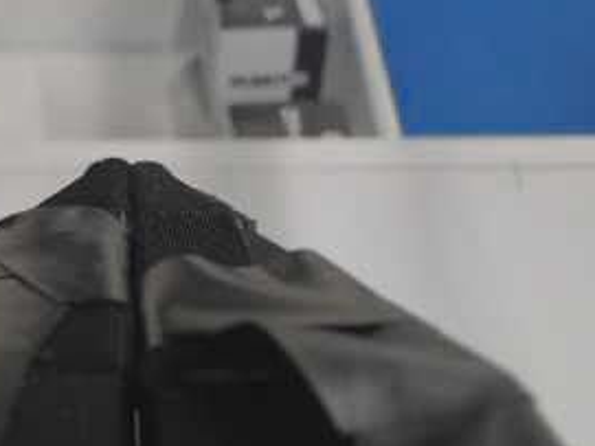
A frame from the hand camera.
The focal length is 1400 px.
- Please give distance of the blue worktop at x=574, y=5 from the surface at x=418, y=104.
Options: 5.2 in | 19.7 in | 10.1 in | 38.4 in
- 5.2 in
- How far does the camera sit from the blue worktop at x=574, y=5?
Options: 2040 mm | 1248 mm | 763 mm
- 763 mm
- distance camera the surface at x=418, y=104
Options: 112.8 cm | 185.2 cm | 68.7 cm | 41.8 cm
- 68.7 cm
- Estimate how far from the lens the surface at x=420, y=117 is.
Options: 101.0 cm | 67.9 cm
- 67.9 cm
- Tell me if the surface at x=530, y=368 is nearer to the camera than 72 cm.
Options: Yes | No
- Yes
